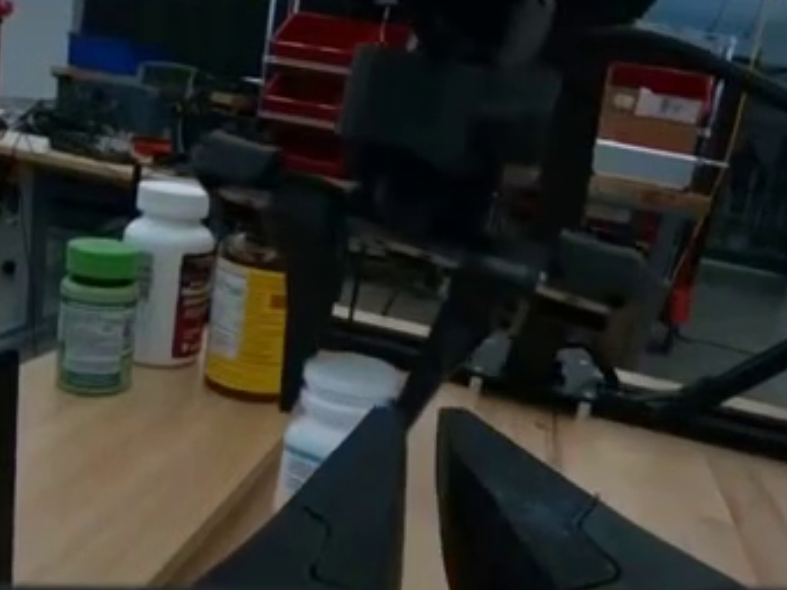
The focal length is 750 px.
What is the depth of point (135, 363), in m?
0.55
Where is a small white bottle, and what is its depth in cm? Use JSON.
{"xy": [168, 233], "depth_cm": 53.1}
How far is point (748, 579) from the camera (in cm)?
49.6
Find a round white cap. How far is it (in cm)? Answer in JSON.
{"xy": [349, 377], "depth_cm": 29.9}
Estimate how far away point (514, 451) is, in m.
0.09
